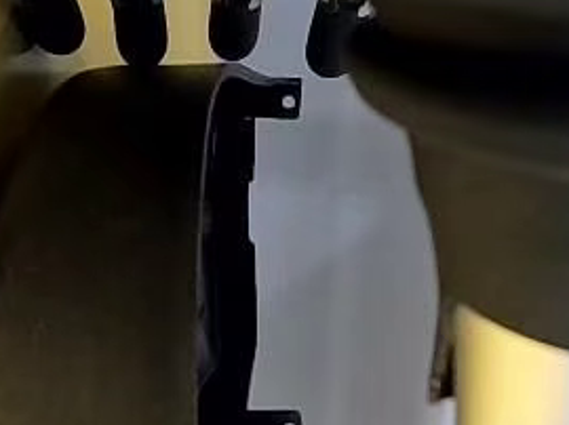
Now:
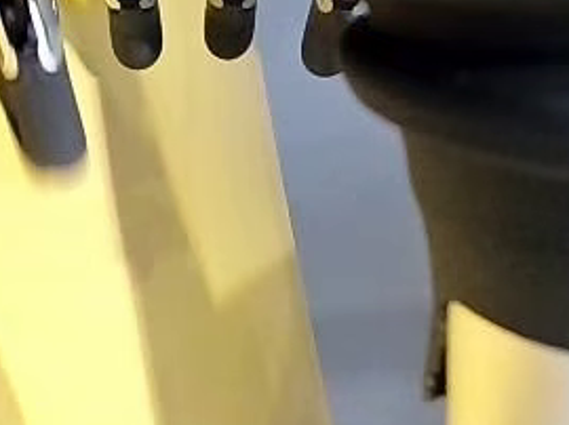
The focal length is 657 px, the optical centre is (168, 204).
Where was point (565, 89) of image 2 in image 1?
on the gripper
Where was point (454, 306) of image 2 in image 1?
on the gripper
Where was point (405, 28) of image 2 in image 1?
on the gripper
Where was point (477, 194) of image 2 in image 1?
on the gripper
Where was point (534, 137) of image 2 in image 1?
on the gripper
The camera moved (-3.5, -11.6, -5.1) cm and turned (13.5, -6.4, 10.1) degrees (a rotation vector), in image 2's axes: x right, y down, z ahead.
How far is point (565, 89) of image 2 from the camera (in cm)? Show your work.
Match in image 1: it moves with the camera, so can't triangulate
Depth ≈ 5.0 cm
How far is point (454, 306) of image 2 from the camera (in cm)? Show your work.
Match in image 1: it moves with the camera, so can't triangulate
Depth ≈ 6.9 cm
